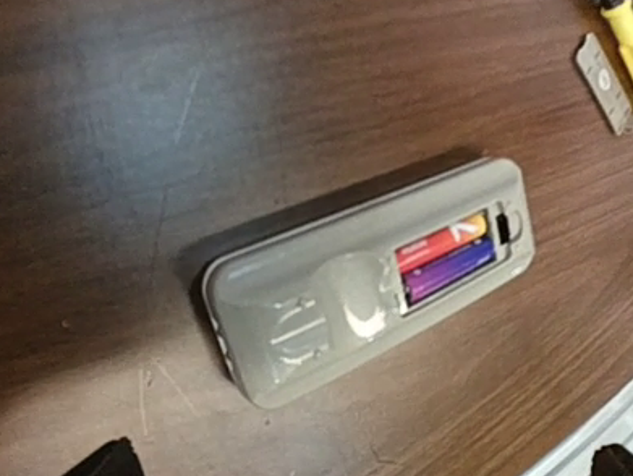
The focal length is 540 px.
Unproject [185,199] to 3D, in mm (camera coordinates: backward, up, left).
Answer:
(-162, 11, 40)

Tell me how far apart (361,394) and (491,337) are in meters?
0.069

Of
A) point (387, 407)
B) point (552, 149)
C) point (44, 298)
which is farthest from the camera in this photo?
point (552, 149)

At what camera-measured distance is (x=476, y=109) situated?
0.705ft

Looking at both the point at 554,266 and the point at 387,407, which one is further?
the point at 554,266

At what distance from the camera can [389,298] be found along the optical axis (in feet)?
0.569

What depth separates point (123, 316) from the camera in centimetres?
15.5

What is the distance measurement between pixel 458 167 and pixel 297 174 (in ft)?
0.206

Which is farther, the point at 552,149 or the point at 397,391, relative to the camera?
the point at 552,149

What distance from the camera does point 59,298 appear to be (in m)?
0.146

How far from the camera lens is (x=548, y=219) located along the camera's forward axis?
24.3 centimetres

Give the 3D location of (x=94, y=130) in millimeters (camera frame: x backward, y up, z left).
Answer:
(-147, 30, 64)

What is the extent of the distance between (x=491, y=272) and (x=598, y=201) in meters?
0.112

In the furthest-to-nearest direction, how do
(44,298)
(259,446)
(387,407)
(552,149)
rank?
(552,149), (387,407), (259,446), (44,298)

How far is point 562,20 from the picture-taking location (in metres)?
0.241

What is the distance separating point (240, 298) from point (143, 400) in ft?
0.154

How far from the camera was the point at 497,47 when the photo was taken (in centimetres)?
21.9

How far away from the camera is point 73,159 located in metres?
0.145

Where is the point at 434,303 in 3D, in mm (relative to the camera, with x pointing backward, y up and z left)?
(-185, -23, -41)

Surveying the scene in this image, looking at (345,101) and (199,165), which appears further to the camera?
(345,101)

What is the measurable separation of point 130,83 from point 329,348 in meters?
0.099

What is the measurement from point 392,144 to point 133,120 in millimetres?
93

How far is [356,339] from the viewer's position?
0.170 meters
